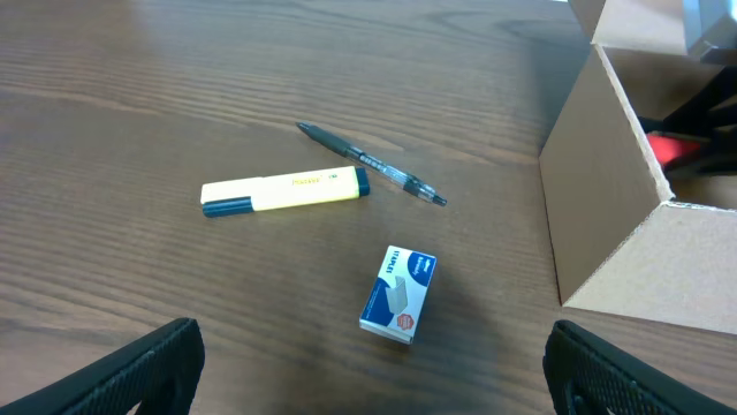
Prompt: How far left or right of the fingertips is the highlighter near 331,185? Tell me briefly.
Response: It comes to 0.028 m left.

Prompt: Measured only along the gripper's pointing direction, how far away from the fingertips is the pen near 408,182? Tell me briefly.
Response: About 0.189 m along the axis.

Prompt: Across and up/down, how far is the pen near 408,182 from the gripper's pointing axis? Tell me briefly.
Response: Move the gripper 0.028 m right and 0.034 m down.

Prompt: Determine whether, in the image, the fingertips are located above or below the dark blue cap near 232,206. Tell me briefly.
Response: In the image, the fingertips are below the dark blue cap near 232,206.

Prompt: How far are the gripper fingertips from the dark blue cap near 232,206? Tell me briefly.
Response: Looks like 0.190 m.

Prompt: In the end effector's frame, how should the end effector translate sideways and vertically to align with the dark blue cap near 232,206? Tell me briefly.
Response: It's 0.095 m left and 0.040 m down.

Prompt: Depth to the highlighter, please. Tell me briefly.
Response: 0.267 m or so.

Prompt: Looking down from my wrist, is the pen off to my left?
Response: no

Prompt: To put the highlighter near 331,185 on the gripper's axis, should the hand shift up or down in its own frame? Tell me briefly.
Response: Shift down.

